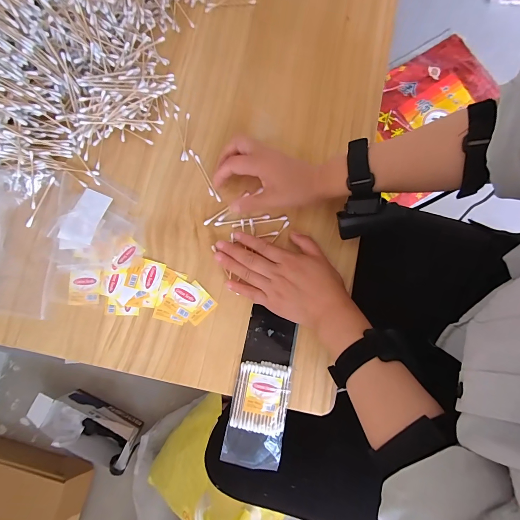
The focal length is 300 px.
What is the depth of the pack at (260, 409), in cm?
34.7
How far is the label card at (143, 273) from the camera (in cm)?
37.6
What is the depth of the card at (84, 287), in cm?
37.5
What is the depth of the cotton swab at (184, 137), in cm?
40.7
